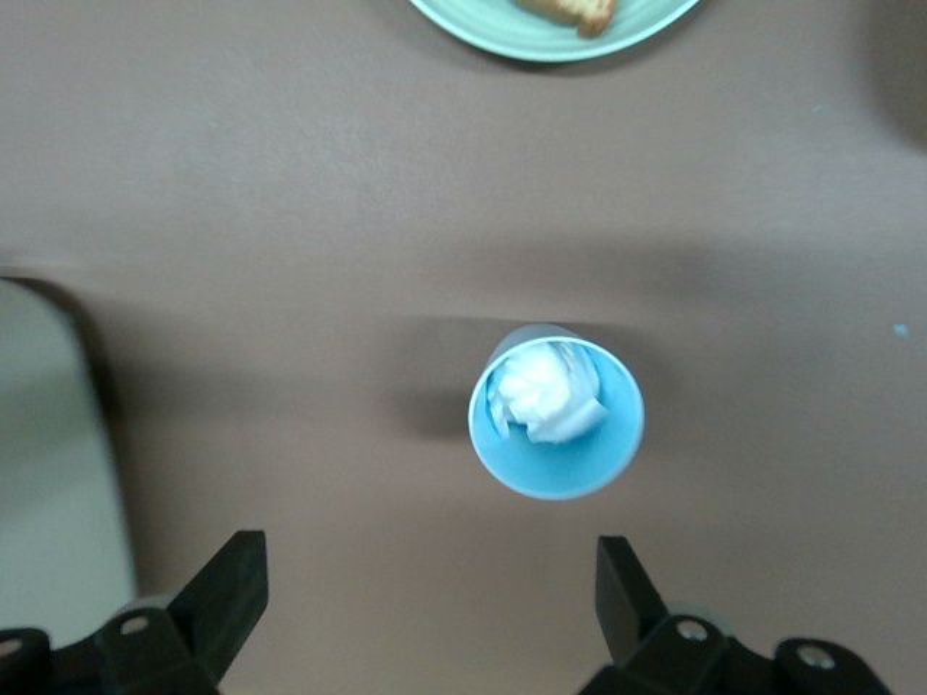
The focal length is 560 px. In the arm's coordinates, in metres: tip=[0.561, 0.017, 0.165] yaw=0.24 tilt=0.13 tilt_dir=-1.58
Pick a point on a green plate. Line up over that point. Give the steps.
Green plate: at (500, 28)
Going straight down, the gripper lands at: (459, 396)
Offset right in the image ≈ 0.026 m
Offset up in the image ≈ 0.193 m
Image right, in the arm's axes = (cos(yaw), sin(yaw)) = (cos(0.24), sin(0.24)) = (0.971, 0.238)
Image up, in the arm's axes = (-sin(yaw), cos(yaw)) = (-0.238, 0.971)
Move = offset right × image right + offset up × image up = 0.026 × (0.971, 0.238) + 0.193 × (-0.238, 0.971) = (-0.021, 0.194) m
Goal = tip + move = (0.561, 0.017) + (-0.021, 0.194) = (0.540, 0.211) m
Length of the move = √((-0.021)² + 0.194²) = 0.195 m
Already lined up (within 0.02 m)? 0.195 ≥ 0.02, so no
